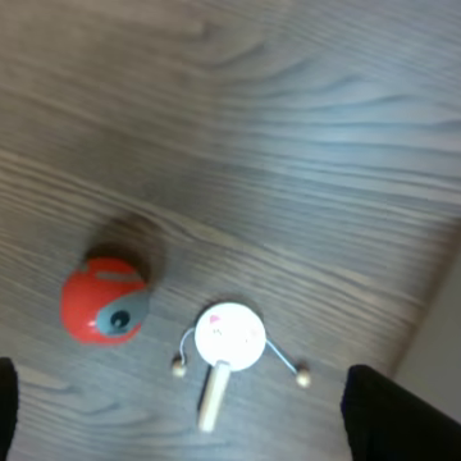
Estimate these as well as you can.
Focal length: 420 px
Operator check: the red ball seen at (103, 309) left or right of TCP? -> left
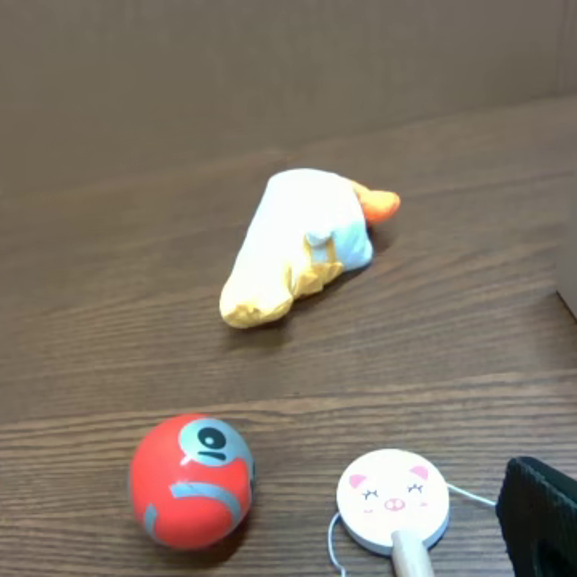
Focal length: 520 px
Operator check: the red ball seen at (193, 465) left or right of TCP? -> left
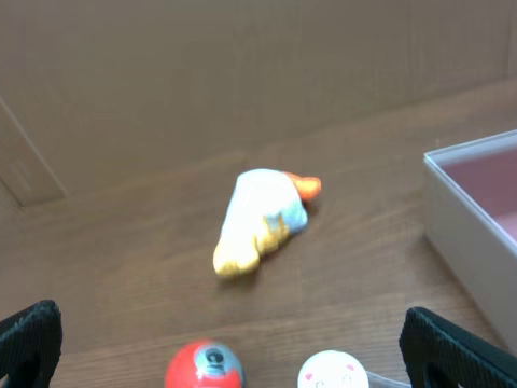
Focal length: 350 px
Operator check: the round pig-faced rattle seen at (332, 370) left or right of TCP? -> right
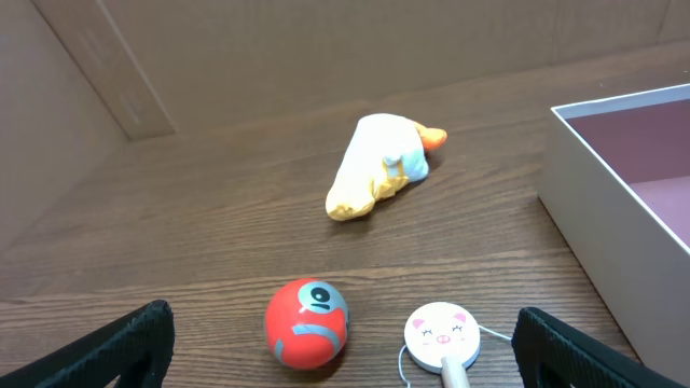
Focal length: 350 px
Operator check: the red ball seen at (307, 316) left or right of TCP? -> left
